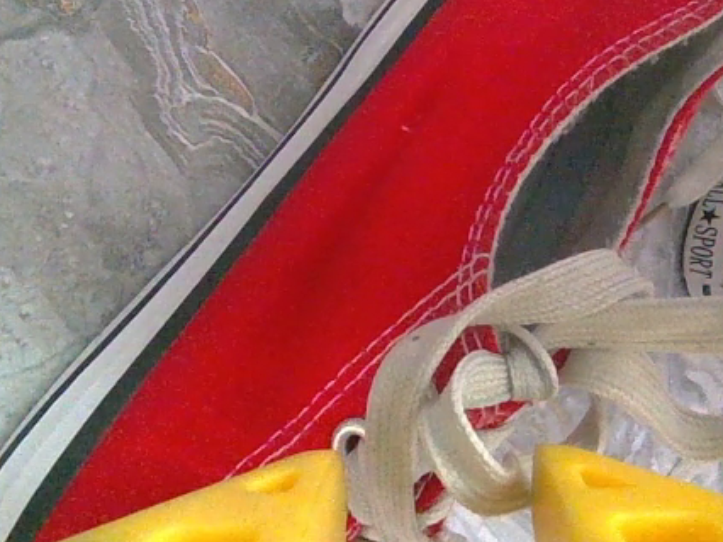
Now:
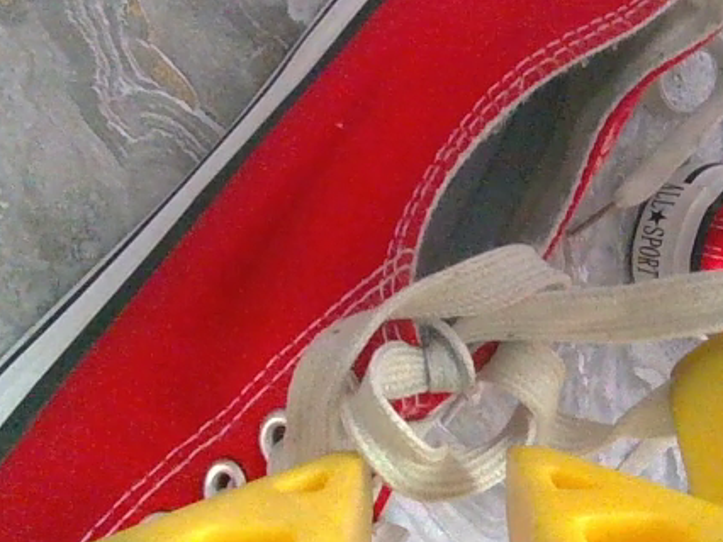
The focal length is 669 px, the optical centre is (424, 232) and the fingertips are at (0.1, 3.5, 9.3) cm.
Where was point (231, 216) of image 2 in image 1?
[296, 221]
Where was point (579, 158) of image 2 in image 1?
[646, 158]
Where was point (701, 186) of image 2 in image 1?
out of view
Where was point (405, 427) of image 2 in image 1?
[475, 436]
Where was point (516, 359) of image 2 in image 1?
[602, 368]
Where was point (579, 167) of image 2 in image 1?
[647, 167]
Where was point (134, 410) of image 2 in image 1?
[209, 417]
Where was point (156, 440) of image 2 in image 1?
[231, 449]
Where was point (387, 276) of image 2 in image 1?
[463, 281]
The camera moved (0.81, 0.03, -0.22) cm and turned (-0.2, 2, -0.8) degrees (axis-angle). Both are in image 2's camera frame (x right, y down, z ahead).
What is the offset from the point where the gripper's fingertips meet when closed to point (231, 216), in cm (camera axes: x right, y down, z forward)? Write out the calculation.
In image 1: (296, 221)
Lens distortion: small
Without the rotation = (296, 221) rotated by (0.2, -2, 0.8) degrees = (272, 217)
Disparity in x = 272 - 231 = 41 px
Pixels from centre = 272 - 424 = -152 px
Depth = (focal length * move right - pixels from centre * move ahead) / disparity = (669 * 0.81 - (-152) * (-0.22)) / 41 = (541.89 - 33.44) / 41 = 508.45 / 41 = 12.4 cm
Right of the camera = (x - centre x) * depth / focal length = (231 - 424) * 12.4 / 669 = -3.6 cm
Down from the camera = (y - centre y) * depth / focal length = (216 - 232) * 12.4 / 669 = -0.3 cm
From the fingertips = (right, down, depth) - fingertips = (-3.6, -0.3, 12.4) - (0.1, 3.5, 9.3) = (-3.7, -3.8, 3.1) cm
Between the fingers? no
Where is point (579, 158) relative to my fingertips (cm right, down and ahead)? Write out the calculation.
In image 1: (646, 158)
Lens distortion: small
Without the rotation = (646, 158) rotated by (0.2, -2, 0.8) degrees = (621, 159)
Disparity in x = 621 - 579 = 42 px
Pixels from centre = 621 - 424 = 197 px
Depth = (focal length * move right - pixels from centre * move ahead) / disparity = (669 * 0.81 - 197 * (-0.22)) / 42 = (541.89 - (-43.34)) / 42 = 585.23 / 42 = 13.9 cm
Right of the camera = (x - centre x) * depth / focal length = (579 - 424) * 13.9 / 669 = 3.2 cm
Down from the camera = (y - centre y) * depth / focal length = (158 - 232) * 13.9 / 669 = -1.5 cm
From the fingertips = (right, down, depth) - fingertips = (3.2, -1.5, 13.9) - (0.1, 3.5, 9.3) = (3.1, -5.0, 4.6) cm
Between the fingers? no
